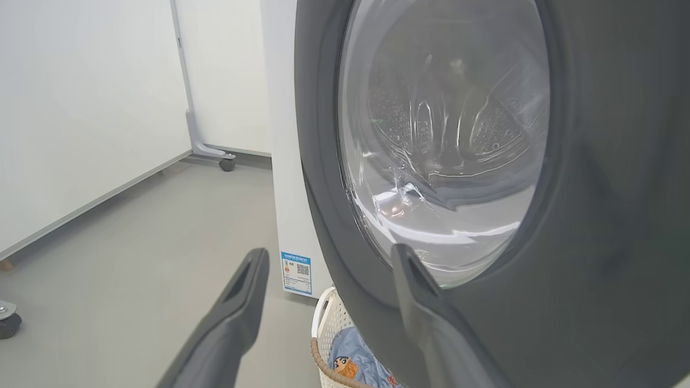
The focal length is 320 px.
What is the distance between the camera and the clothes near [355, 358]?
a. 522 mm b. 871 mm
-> a.
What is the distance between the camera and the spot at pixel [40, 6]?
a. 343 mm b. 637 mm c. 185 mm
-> b.
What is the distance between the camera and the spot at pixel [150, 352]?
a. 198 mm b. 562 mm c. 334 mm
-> b.
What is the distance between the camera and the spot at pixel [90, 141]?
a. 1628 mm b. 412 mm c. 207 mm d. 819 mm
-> d.
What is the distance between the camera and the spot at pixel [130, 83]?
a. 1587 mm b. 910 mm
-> b.
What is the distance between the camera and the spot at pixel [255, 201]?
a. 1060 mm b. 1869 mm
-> a.
